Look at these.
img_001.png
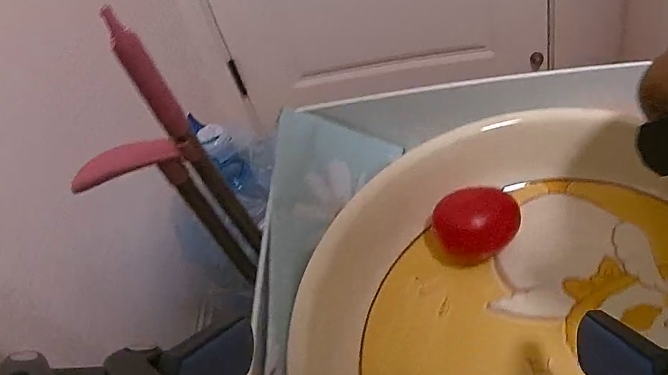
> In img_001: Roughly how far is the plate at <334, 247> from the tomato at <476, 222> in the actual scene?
5.6 centimeters.
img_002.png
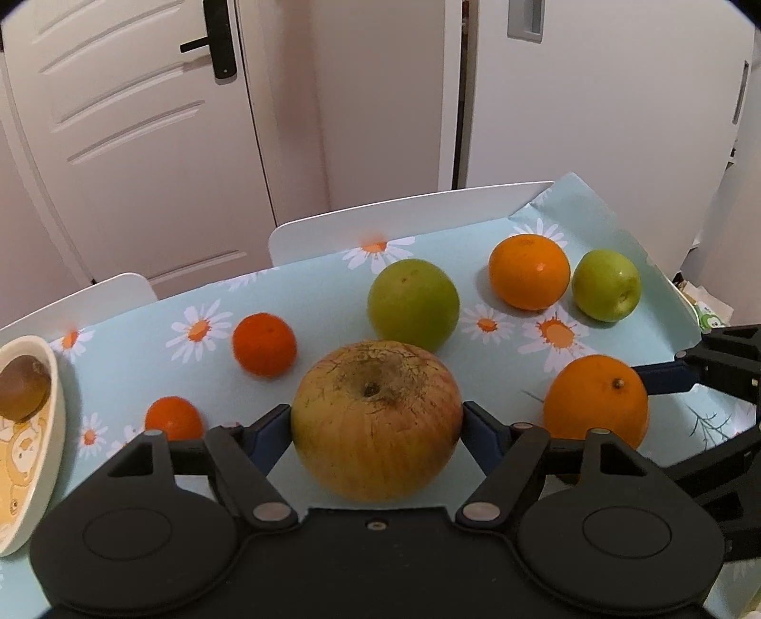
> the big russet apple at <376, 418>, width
6.5 centimeters.
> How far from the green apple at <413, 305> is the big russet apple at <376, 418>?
8.5 centimeters.
